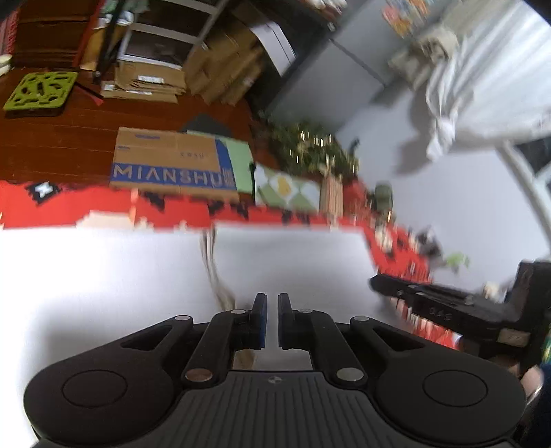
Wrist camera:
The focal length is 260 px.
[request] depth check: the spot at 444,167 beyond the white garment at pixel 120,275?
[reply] Yes
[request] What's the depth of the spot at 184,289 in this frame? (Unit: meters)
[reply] Around 0.172 meters
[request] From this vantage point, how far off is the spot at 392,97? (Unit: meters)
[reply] Around 1.294 meters
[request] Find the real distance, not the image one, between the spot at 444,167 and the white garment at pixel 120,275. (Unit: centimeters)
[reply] Around 141.9 centimeters
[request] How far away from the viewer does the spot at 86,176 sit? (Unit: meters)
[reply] Around 0.638 meters
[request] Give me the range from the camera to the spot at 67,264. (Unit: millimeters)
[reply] Around 131 millimeters
